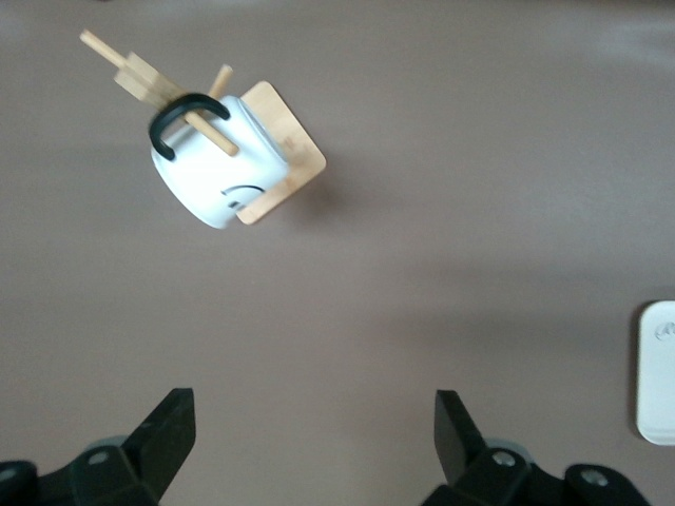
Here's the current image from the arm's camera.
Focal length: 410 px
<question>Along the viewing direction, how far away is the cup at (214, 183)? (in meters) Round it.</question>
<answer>0.33 m</answer>
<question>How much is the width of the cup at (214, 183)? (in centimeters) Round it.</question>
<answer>9 cm</answer>
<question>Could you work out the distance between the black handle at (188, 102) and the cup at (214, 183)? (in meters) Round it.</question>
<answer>0.06 m</answer>
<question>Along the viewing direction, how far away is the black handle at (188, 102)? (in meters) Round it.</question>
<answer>0.30 m</answer>
